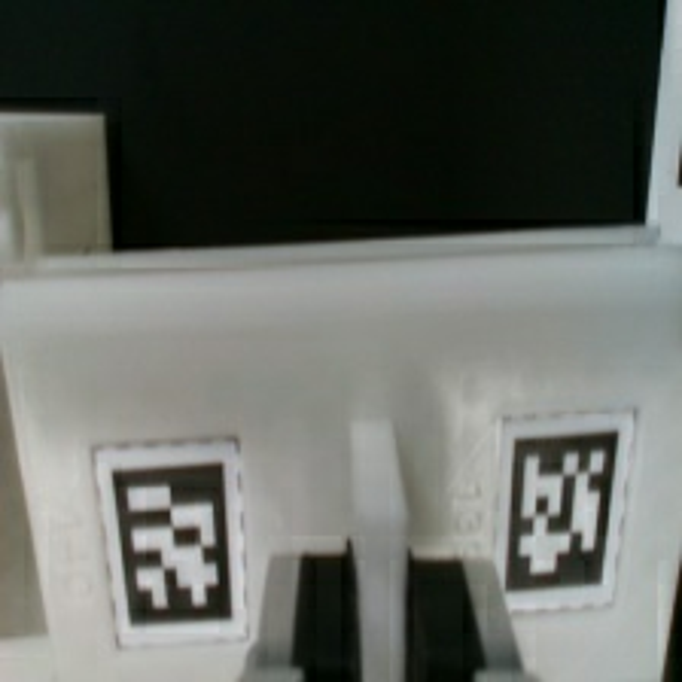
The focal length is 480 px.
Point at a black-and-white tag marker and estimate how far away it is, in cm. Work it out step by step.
Pixel: (175, 525)
Endpoints: (107, 548), (241, 539)
Apparent span = √((241 - 107)² + (548 - 539)²) = 134 px
True span ≈ 3.2 cm
Depth = focal length × true span / apparent span = 480 × 3.2 / 134 = 11.5 cm
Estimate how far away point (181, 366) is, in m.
0.11
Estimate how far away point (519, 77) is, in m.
0.15
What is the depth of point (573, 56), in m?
0.15
